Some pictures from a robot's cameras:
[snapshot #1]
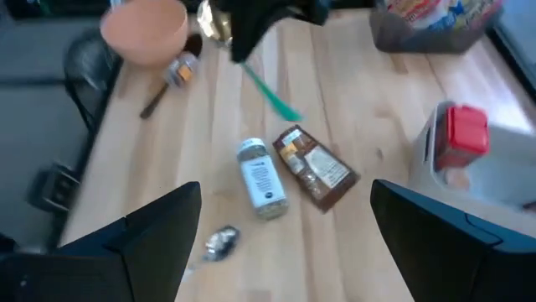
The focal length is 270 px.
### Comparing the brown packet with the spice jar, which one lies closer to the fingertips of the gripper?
The spice jar

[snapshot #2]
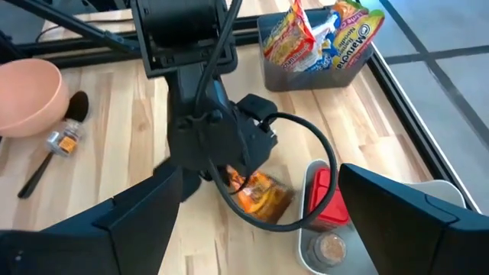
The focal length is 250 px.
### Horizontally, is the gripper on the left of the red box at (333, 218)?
Yes

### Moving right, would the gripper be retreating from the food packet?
No

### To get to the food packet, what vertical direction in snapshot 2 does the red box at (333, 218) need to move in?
Up

